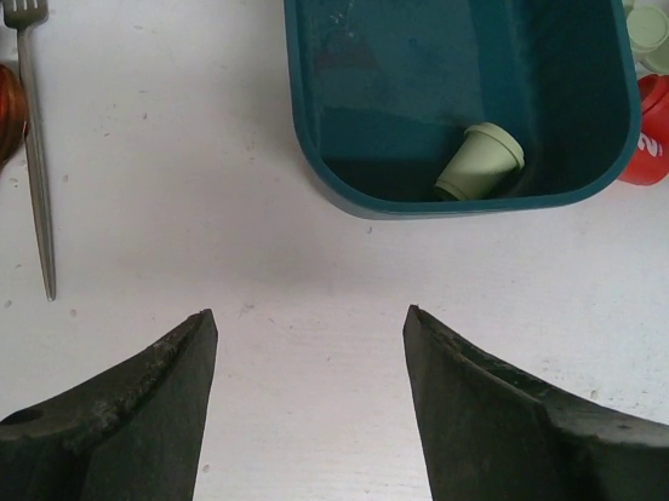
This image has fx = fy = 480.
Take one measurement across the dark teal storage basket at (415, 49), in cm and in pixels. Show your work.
Physical span ≈ 16.3 cm
Edge pixels: (292, 87), (635, 87)
Span in the image = 635 - 292 = 343 px
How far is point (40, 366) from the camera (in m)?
0.262
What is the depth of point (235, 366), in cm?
26.4
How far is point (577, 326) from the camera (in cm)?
27.1
